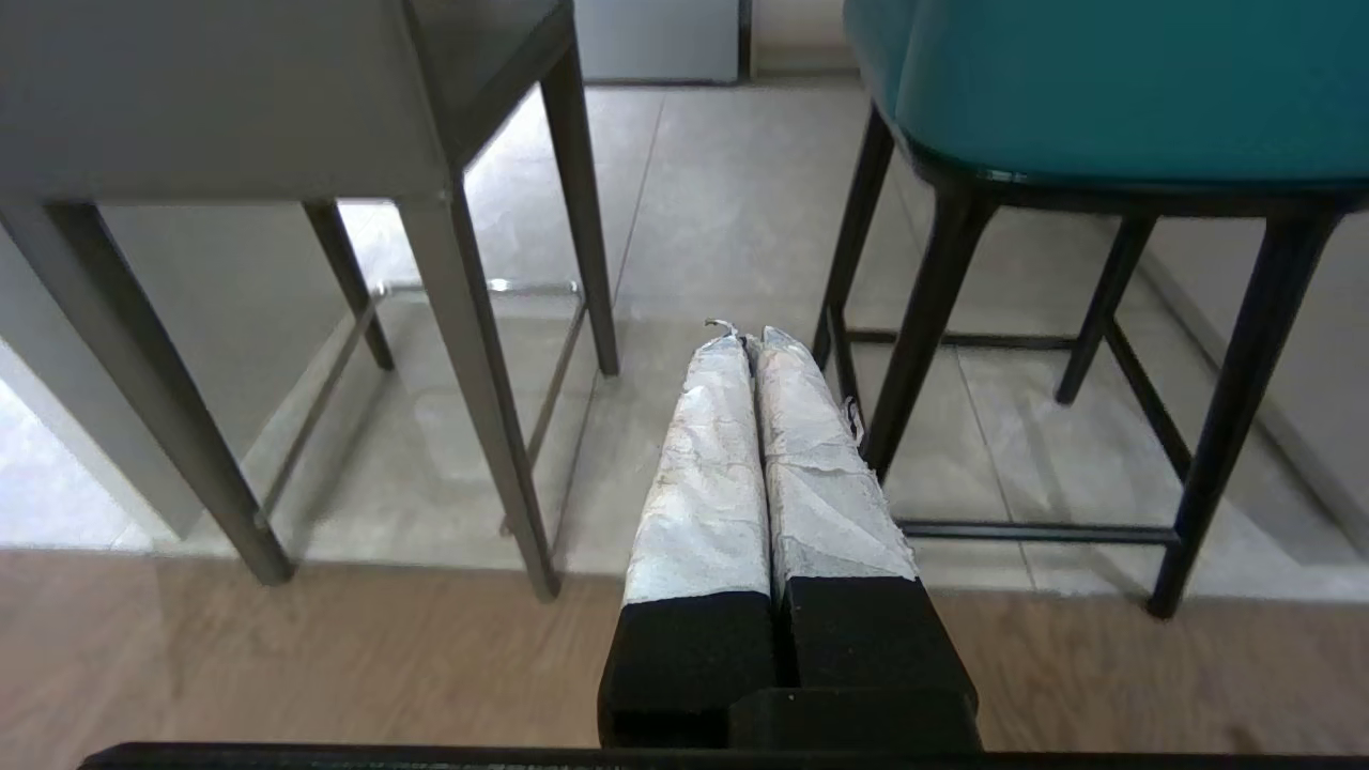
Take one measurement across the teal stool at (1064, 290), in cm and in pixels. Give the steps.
Actual size ≈ 48.0 cm
Endpoints: (832, 268), (1296, 312)
Apparent size = √((1296 - 832)² + (312 - 268)²) = 466 px
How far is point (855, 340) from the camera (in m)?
1.023
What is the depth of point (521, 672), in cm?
80.1
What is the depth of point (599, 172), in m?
1.747
